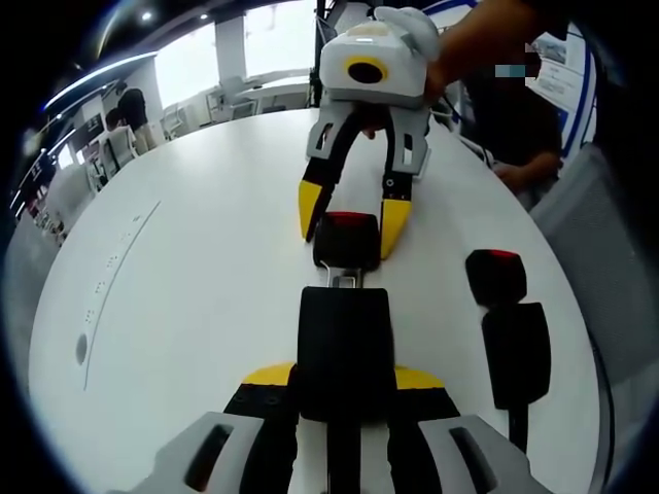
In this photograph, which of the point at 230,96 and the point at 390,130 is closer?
the point at 390,130

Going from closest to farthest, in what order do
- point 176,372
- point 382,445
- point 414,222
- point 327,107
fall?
point 382,445
point 176,372
point 327,107
point 414,222

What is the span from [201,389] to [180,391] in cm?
2.0

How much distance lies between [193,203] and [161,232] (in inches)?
2.32

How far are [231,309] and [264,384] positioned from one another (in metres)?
0.084

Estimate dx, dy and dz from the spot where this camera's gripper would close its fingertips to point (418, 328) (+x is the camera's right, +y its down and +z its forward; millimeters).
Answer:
(51, -13, 23)

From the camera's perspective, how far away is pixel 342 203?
0.723 ft

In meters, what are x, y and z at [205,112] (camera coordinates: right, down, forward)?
(-2.418, -2.726, 2.652)

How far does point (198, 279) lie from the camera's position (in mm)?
163

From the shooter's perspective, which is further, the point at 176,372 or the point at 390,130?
the point at 390,130

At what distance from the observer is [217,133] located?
0.439 metres

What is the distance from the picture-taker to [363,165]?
0.276 m

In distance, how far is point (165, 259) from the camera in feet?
0.581

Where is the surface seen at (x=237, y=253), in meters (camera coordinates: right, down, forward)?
(-0.092, -0.009, 0.180)

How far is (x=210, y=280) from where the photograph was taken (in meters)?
0.163

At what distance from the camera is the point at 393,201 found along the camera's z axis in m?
0.153

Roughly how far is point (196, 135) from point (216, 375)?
0.686 m

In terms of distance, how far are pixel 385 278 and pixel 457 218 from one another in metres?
0.121

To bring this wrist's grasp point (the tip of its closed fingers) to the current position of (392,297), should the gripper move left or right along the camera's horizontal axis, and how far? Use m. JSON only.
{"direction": "right", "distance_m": 0.035}

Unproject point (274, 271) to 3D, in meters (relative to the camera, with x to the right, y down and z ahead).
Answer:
(-0.052, 0.006, 0.169)

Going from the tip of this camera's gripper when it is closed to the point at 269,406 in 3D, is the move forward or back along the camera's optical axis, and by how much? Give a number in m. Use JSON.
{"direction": "back", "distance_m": 0.049}

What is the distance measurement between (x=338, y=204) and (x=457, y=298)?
146 mm

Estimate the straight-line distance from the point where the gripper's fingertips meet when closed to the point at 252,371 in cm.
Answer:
6.1

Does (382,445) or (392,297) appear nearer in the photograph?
(382,445)

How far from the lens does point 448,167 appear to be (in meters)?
0.286

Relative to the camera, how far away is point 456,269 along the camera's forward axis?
0.169 meters

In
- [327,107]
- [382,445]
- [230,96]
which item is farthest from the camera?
[230,96]
